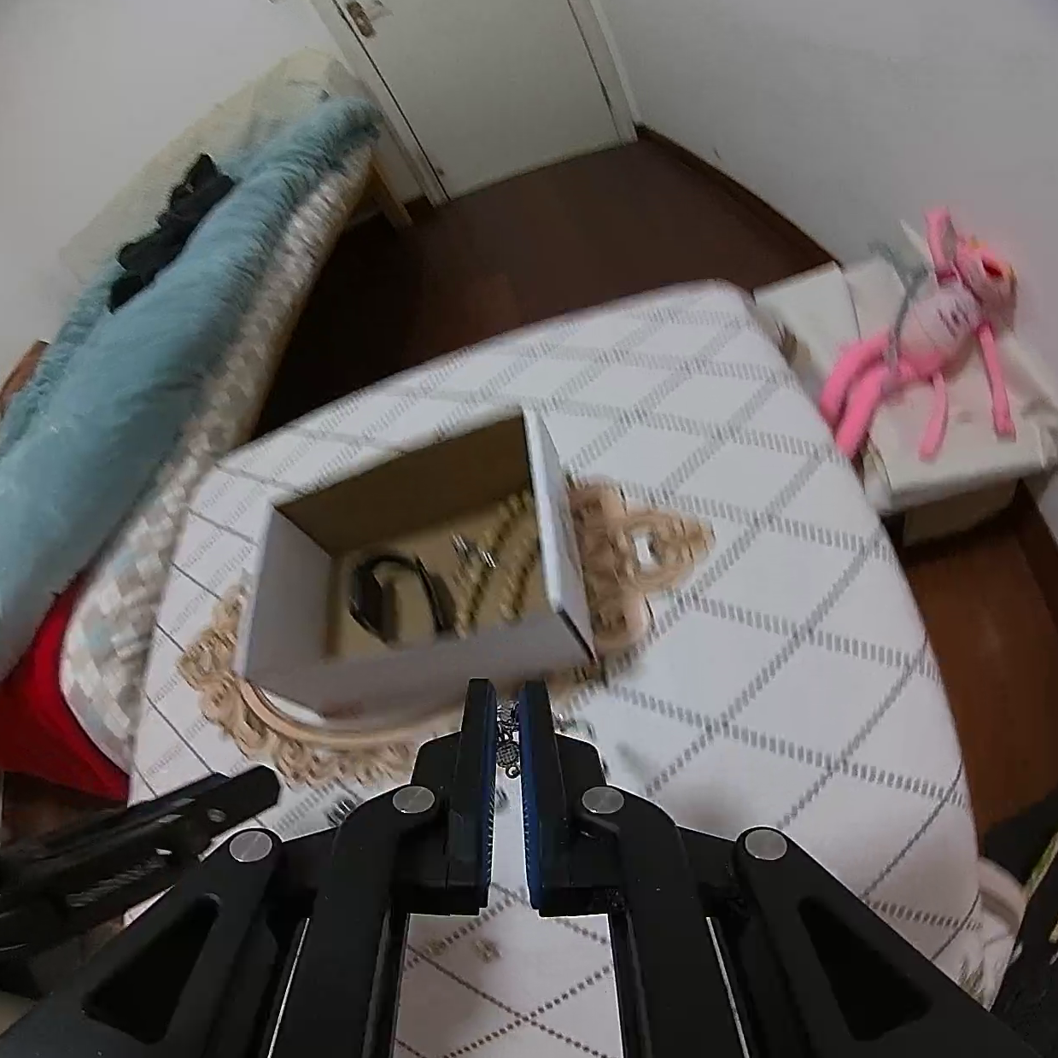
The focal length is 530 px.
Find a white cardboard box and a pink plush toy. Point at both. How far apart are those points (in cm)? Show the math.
White cardboard box: pixel (416, 663), depth ~ 24.2 cm
Pink plush toy: pixel (929, 322), depth ~ 47.1 cm
Gap across the image ~ 70.1 cm
Depth gap = 47.1 - 24.2 = 22.9 cm
Distance = sqrt(gap across the image**2 + depth gap**2) = sqrt(70.1**2 + 22.9**2) = 73.7 cm
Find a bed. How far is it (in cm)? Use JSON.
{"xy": [167, 322], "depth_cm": 55.1}
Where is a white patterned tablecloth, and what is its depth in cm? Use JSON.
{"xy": [766, 578], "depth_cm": 25.0}
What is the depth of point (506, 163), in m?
1.75
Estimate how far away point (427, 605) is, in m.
0.31
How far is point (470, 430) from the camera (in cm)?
28.0
